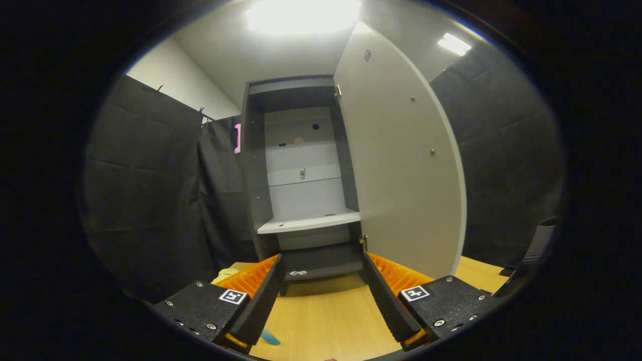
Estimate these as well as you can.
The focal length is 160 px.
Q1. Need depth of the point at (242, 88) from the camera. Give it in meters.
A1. The point at (242, 88) appears at a camera distance of 2.030m.

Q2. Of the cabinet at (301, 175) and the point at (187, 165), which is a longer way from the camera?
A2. From the camera's viewpoint, the farther of the cabinet at (301, 175) and the point at (187, 165) is the point at (187, 165).

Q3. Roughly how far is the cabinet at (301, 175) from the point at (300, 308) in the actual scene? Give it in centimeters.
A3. The Euclidean distance from the cabinet at (301, 175) to the point at (300, 308) measures 63.9cm.

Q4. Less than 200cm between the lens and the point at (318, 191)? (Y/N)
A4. Y

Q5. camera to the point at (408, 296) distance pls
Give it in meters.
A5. In this image, the depth of the point at (408, 296) is roughly 0.061m.

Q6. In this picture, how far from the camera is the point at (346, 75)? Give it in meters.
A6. The point at (346, 75) appears at a camera distance of 0.408m.

